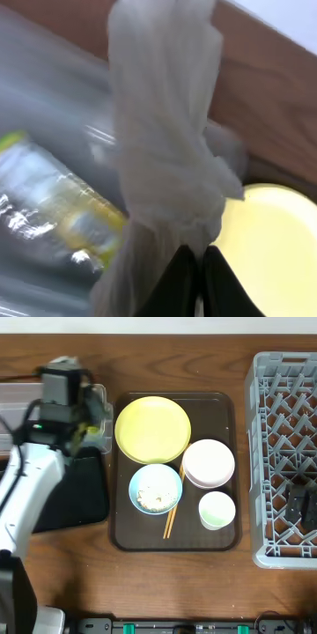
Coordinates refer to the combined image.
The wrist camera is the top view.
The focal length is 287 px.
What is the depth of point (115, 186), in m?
0.249
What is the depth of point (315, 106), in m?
0.362
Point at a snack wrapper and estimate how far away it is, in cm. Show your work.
Pixel: (43, 207)
Opposite edges: (18, 244), (75, 174)
Apparent size = √((75 - 18)² + (244 - 174)²) = 90 px
Actual size ≈ 6.3 cm
Depth = focal length · actual size / apparent size = 287 · 6.3 / 90 = 20.1 cm
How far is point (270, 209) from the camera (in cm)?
29.1
